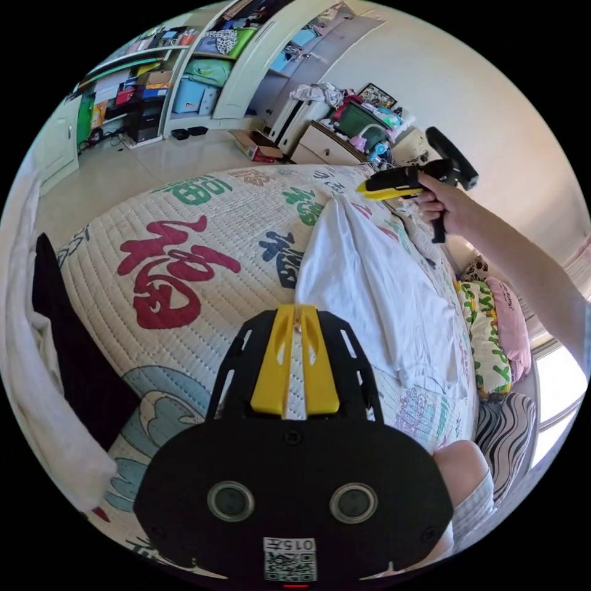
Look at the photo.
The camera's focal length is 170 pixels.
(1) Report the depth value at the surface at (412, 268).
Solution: roughly 39.2 centimeters
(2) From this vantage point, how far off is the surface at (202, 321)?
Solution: roughly 12.9 centimeters
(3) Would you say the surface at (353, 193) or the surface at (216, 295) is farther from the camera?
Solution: the surface at (353, 193)
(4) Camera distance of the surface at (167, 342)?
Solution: roughly 10.9 centimeters
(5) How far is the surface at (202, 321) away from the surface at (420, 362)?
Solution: roughly 35.0 centimeters
